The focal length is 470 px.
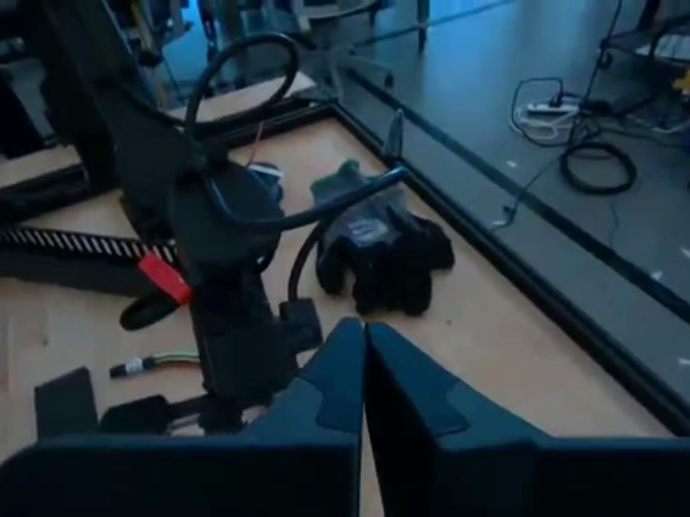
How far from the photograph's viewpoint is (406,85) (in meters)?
2.74

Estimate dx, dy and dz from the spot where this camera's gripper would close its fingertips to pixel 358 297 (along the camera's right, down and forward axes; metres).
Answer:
(0.010, 0.023, 0.385)

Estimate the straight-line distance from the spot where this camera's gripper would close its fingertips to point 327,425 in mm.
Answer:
49

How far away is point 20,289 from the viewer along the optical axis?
1.797ft

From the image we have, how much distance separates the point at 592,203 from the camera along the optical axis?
193.5 cm

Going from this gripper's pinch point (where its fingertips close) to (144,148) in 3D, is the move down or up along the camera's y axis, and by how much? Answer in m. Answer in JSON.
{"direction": "up", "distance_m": 0.093}

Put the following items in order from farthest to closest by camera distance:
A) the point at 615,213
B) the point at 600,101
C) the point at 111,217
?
the point at 600,101, the point at 615,213, the point at 111,217

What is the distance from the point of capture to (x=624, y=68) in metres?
2.68

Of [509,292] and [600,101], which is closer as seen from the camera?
[509,292]

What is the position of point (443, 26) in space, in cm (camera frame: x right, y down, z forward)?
(68.6, -163.2, 332.2)

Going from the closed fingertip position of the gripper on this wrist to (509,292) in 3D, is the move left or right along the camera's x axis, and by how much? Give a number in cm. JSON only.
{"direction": "right", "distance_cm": 17.5}

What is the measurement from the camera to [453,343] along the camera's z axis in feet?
1.56

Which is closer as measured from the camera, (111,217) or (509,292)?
(509,292)

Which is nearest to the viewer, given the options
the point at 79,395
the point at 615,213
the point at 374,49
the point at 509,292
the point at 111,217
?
the point at 79,395

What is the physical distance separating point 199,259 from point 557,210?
189.4cm

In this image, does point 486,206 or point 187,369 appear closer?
point 187,369

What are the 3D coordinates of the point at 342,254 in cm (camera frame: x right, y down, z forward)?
(-0.4, -0.4, 53.5)

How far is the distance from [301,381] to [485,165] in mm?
2198

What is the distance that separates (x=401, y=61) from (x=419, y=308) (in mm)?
2819

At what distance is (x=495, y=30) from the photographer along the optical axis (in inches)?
126.00

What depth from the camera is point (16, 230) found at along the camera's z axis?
1.931 feet

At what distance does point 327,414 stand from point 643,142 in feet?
8.59

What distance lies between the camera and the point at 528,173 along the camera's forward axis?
2.09 metres

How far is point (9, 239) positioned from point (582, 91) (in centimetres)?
275.0

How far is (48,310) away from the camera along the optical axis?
0.52 m

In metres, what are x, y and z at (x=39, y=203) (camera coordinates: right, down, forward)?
(-0.438, -0.079, 0.639)

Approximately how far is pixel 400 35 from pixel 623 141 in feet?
5.54
